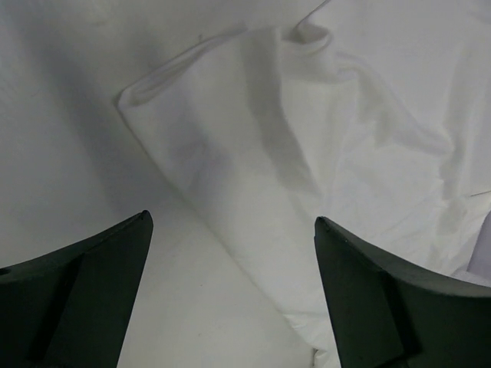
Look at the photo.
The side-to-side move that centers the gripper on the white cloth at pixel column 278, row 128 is 3.1 centimetres right.
